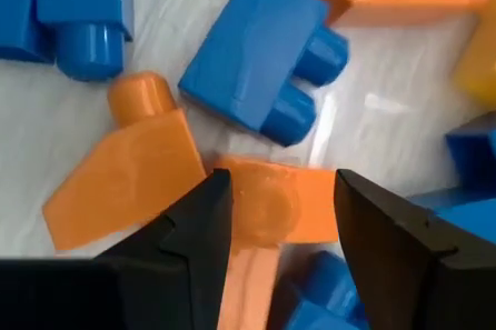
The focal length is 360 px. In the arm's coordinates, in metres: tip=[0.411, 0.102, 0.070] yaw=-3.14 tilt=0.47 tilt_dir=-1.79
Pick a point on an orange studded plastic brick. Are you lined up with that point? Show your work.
Orange studded plastic brick: pixel (266, 202)
Where the gripper would land: (272, 188)
Error right in the image ≈ -0.003 m
Error up in the image ≈ -0.005 m
Image right, in the arm's axes = (cos(yaw), sin(yaw)) = (cos(-3.14), sin(-3.14)) = (-1.000, -0.002)
Image up, in the arm's axes = (-sin(yaw), cos(yaw)) = (0.002, -1.000)
Move = error right · image right + error up · image up = -0.003 · (-1.000, -0.002) + (-0.005) · (0.002, -1.000) = (0.003, 0.005) m
Target = tip + move = (0.411, 0.102) + (0.003, 0.005) = (0.414, 0.107) m
Distance to move = √(0.003² + 0.005²) = 0.006 m
Lined up (within 0.02 m)? 0.006 < 0.02, so yes
